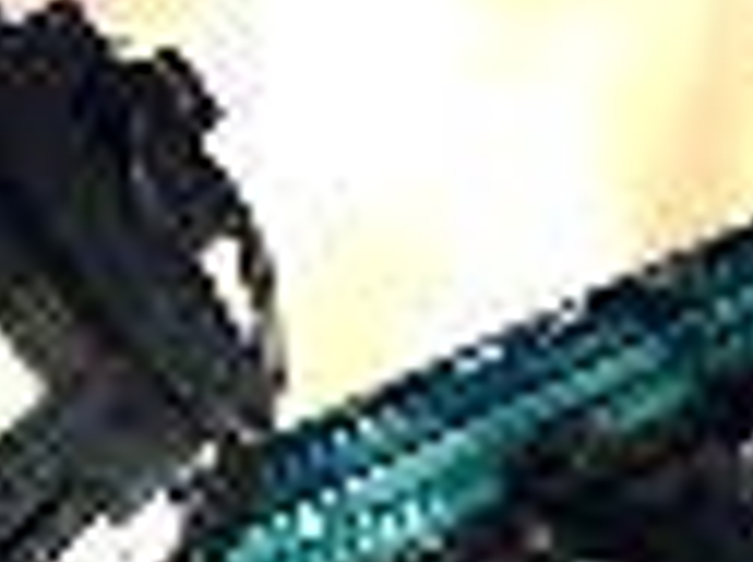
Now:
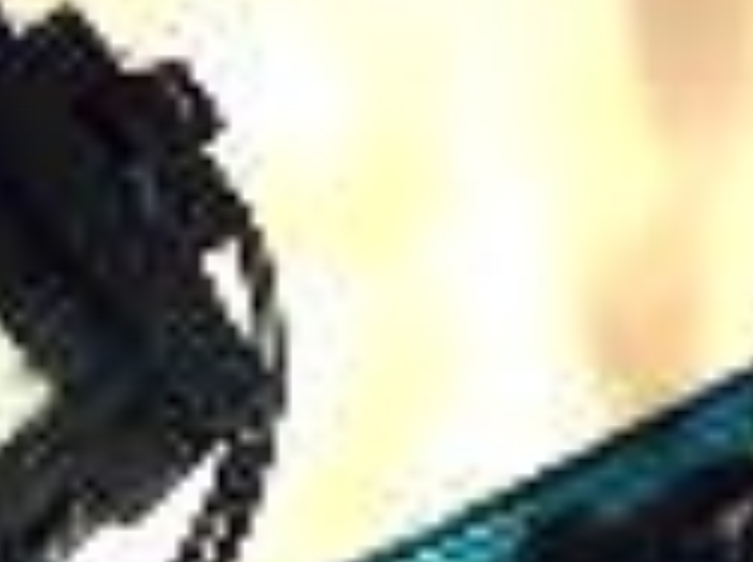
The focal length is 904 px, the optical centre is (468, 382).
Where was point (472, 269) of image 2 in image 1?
[407, 22]
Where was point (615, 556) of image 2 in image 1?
[619, 485]
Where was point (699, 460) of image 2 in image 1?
[713, 368]
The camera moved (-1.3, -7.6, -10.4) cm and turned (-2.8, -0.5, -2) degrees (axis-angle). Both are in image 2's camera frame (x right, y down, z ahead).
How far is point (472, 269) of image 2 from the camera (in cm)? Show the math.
Same point in image 1: (407, 22)
Lens distortion: too large to triangulate
Depth ≈ 35.8 cm
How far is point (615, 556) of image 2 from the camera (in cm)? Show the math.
Same point in image 1: (619, 485)
Lens distortion: small
With the camera's turn undone = (619, 485) rotated by (2.8, 0.5, 2) degrees = (624, 446)
Shift in y = 446 − 556 = -110 px
Pixels from centre = 446 − 382 = 64 px
Depth = (focal length × move down − pixels from centre × move ahead) ÷ shift = (904 × (-7.6) − 64 × (-10.4)) ÷ (-110) = (-6870.4 − (-665.6)) ÷ (-110) = -6204.8 ÷ (-110) = 56.4 cm
